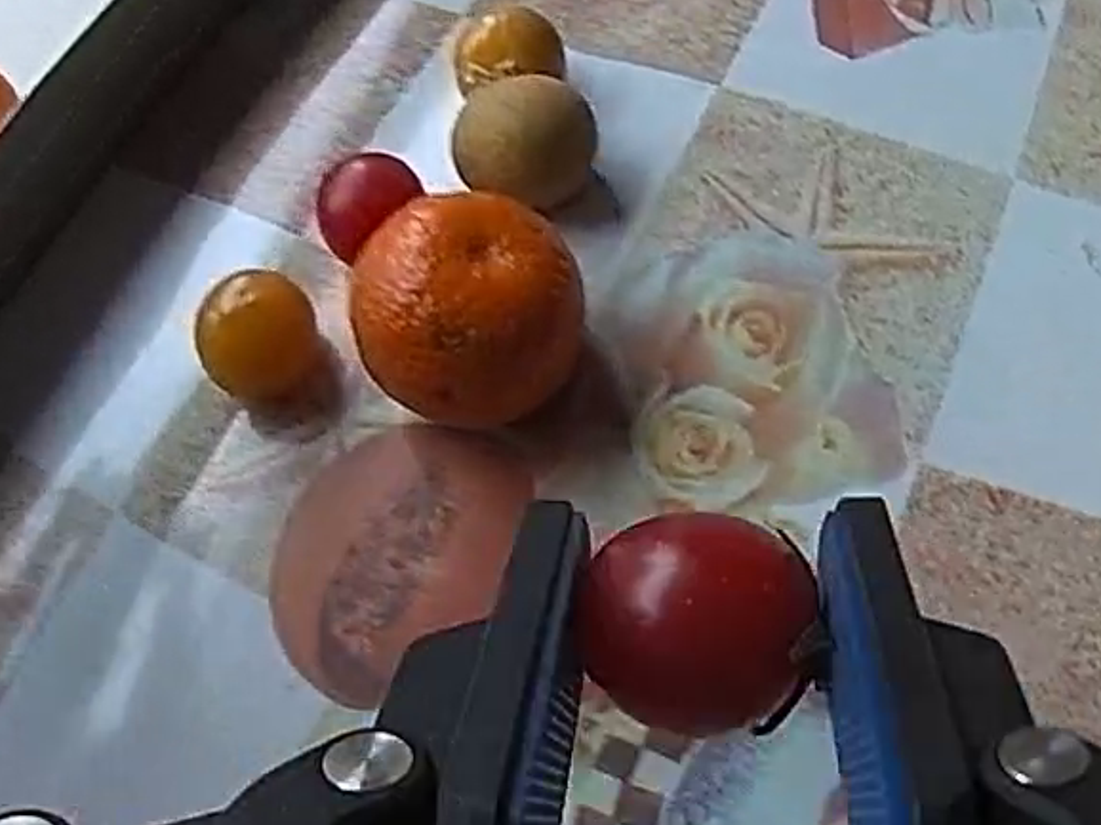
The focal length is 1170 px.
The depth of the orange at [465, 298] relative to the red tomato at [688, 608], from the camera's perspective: farther.
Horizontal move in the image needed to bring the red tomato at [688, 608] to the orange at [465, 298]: left.
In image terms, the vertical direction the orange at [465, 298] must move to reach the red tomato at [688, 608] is down.
